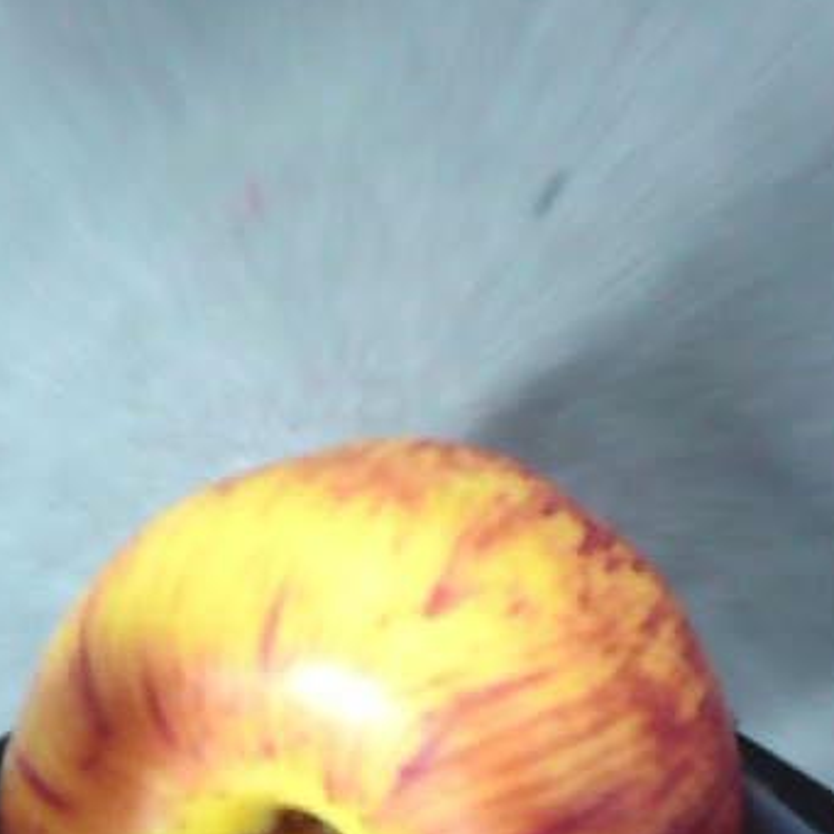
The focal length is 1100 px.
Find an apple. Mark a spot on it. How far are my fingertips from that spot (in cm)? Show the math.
Where the fingertips would meet: pixel (380, 744), depth ≈ 13.4 cm
Apple: pixel (370, 756), depth ≈ 8.2 cm
Ahead = object depth - fingertip depth = 8.2 - 13.4 = -5.2 cm
Right of the fingertips ≈ -0.1 cm
Down from the fingertips ≈ -0.9 cm
Total distance = √(ahead² + right² + down²) = √((-5.2)² + (-0.1)² + (-0.9)²) = 5.3 cm
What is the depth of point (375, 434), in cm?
19.0
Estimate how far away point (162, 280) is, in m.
0.191
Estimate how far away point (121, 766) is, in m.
0.088
